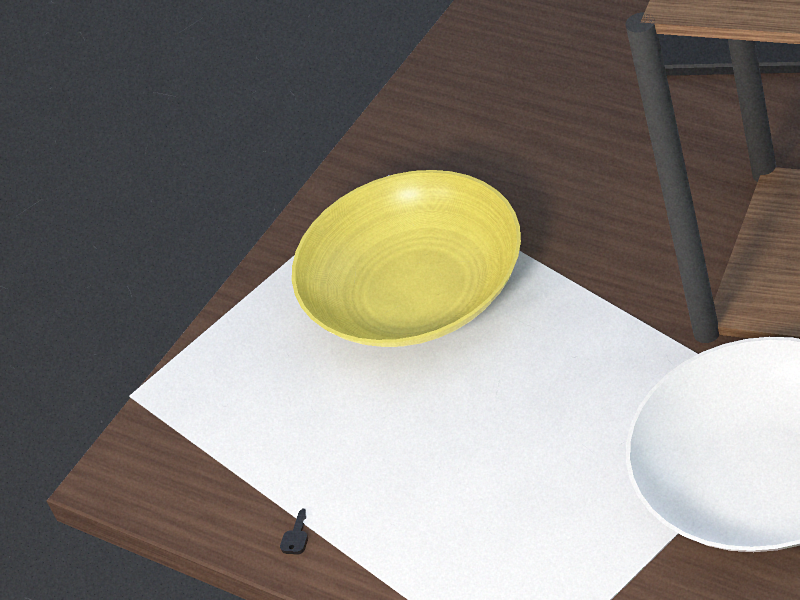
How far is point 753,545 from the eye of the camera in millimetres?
1653

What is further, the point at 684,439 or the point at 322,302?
the point at 322,302

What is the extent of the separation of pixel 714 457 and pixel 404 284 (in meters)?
0.31

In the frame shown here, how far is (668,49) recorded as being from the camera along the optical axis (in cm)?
201.5

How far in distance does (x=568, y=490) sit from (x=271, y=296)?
1.072 ft

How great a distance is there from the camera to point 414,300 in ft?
6.23

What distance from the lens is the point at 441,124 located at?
2.04 meters

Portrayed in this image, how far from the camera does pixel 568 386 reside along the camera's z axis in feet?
5.94

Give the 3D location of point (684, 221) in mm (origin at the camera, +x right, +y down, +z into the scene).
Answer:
(197, -54, 1718)

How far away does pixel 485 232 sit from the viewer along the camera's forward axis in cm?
191.5

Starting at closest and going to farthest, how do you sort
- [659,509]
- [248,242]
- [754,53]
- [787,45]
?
[659,509] → [754,53] → [787,45] → [248,242]

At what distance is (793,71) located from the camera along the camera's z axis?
6.484 ft

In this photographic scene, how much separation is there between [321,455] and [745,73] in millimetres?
420

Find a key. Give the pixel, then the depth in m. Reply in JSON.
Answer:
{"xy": [295, 536], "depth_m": 1.770}

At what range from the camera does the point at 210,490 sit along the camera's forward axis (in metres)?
1.82

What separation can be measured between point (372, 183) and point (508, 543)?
354mm

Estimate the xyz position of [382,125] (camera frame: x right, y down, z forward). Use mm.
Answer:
(-14, -145, 2051)

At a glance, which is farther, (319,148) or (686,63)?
(319,148)
